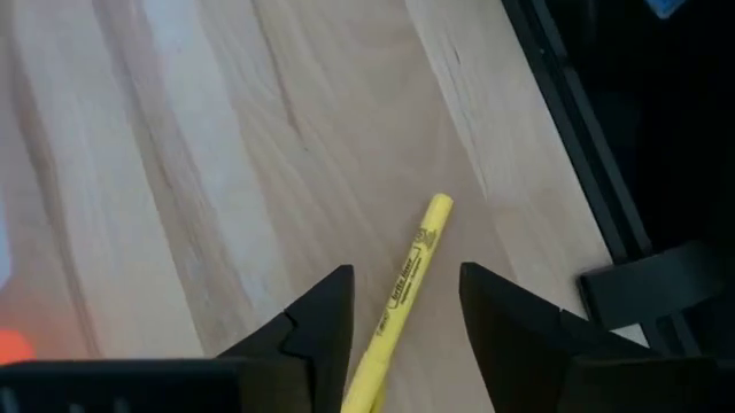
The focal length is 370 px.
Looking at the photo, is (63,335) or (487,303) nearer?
(487,303)

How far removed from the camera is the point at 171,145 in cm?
16.5

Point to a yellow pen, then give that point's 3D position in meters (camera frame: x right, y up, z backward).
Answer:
[409,275], at (0.016, -0.026, -0.149)

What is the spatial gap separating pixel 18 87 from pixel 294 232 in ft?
0.46

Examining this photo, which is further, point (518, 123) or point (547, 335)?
point (518, 123)

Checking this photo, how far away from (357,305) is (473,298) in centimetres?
7.3

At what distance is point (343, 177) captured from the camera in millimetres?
165

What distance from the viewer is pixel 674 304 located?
0.518ft

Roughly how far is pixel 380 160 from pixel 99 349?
144mm

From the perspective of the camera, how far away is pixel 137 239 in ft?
0.53

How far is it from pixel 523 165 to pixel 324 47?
105 millimetres

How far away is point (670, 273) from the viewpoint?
0.16m

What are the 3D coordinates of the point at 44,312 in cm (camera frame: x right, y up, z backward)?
(-13.8, -4.3, -15.6)

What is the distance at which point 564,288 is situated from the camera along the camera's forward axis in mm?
161

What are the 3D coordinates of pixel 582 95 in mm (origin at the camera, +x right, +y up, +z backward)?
(97, 53, -169)

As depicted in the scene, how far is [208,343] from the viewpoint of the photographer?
0.16m

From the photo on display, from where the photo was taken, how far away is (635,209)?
0.544ft
